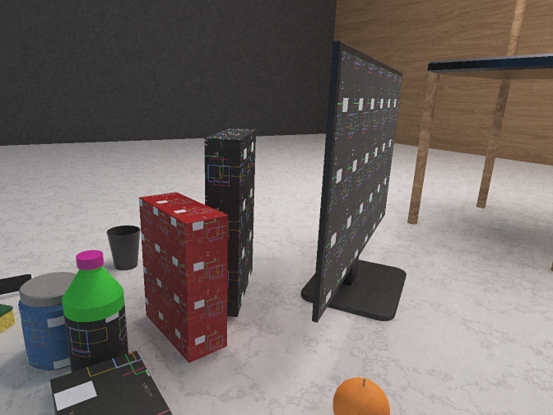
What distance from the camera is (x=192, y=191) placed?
1.448 metres

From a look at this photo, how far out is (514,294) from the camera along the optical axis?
771mm

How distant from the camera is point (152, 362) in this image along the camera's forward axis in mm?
521

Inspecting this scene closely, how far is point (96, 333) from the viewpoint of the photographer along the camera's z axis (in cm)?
43.9

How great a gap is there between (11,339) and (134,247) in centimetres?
27.5

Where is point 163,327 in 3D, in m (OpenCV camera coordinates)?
(-0.173, 0.183, 0.578)

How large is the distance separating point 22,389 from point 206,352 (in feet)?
0.757

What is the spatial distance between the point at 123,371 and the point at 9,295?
0.394m

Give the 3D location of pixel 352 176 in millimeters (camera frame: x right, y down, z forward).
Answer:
(111, -45, 566)

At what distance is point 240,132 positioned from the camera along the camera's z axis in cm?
66.8

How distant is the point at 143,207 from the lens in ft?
1.851

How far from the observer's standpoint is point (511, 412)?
1.566ft

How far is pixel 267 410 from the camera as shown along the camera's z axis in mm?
455

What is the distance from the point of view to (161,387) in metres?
0.479

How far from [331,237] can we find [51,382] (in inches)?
14.12

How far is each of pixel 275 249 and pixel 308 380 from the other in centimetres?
44.8

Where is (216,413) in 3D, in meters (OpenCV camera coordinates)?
(-0.070, 0.241, 0.445)
